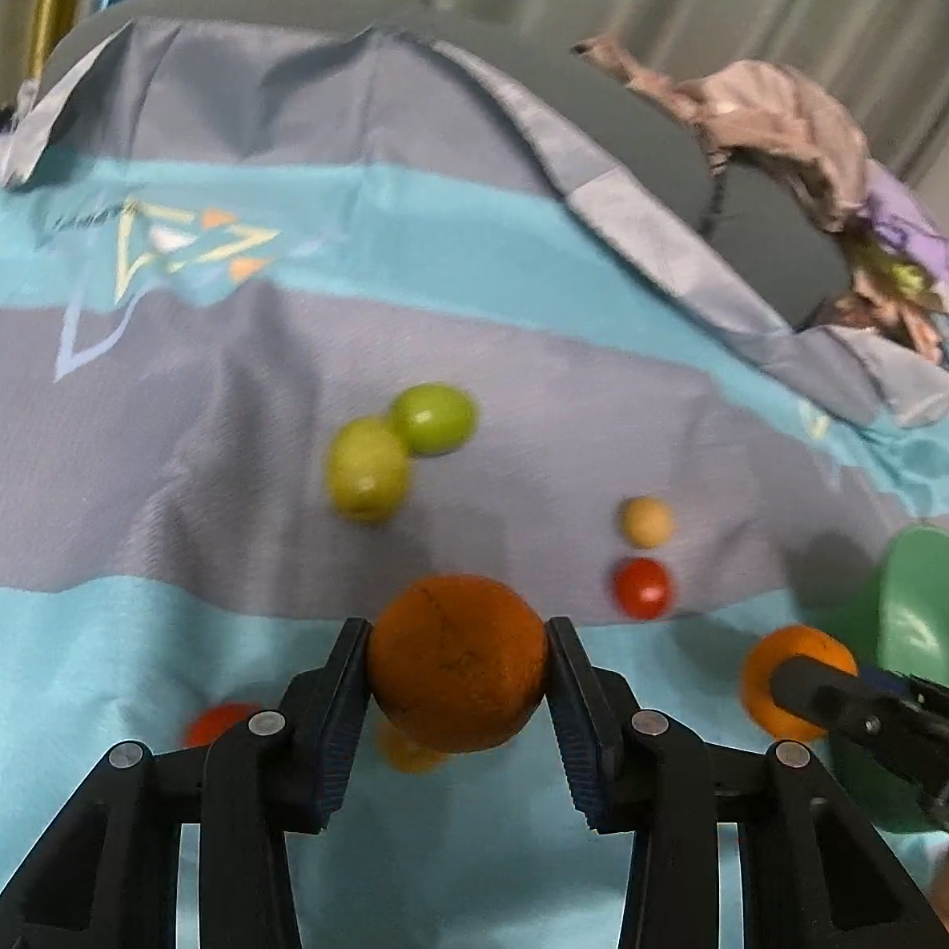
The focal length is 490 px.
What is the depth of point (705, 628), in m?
0.222
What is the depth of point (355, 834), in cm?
13.4
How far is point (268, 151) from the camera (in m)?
0.340
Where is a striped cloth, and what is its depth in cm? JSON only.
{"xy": [66, 435], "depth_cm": 17.0}
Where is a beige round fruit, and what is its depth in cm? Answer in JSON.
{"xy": [644, 520], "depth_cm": 23.2}
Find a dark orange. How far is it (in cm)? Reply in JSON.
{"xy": [456, 663], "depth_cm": 9.6}
